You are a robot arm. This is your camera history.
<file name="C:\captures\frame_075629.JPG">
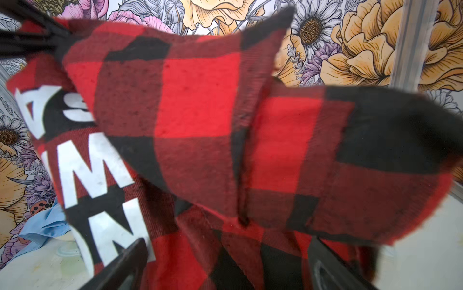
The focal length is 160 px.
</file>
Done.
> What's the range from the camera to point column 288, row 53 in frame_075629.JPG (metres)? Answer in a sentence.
Along the camera's viewing axis, point column 288, row 53 in frame_075629.JPG is 0.438 m out.
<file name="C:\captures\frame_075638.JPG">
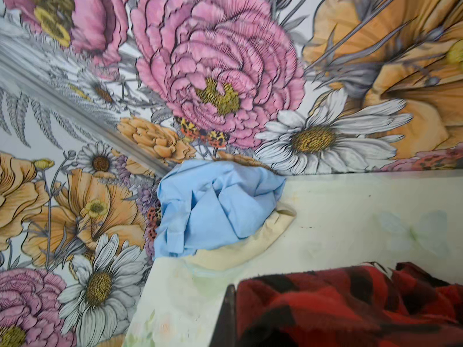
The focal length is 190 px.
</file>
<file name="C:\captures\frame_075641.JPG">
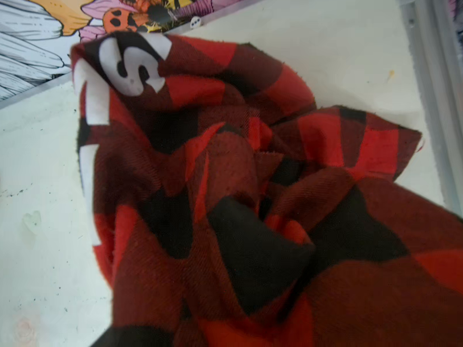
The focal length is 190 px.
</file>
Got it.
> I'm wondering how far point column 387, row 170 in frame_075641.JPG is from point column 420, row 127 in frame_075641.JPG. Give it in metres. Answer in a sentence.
The segment joining point column 420, row 127 in frame_075641.JPG and point column 387, row 170 in frame_075641.JPG has a length of 0.059 m.
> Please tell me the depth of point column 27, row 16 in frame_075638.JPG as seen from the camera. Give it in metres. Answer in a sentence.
Looking through the camera, point column 27, row 16 in frame_075638.JPG is about 0.394 m away.
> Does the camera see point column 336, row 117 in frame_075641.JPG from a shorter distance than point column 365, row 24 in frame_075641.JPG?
Yes
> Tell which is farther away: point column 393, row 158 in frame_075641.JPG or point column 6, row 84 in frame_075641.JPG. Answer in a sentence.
Of the two, point column 393, row 158 in frame_075641.JPG and point column 6, row 84 in frame_075641.JPG, the farther is point column 6, row 84 in frame_075641.JPG.
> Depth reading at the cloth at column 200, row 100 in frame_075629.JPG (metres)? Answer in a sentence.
The cloth at column 200, row 100 in frame_075629.JPG sits 0.076 m from the camera.
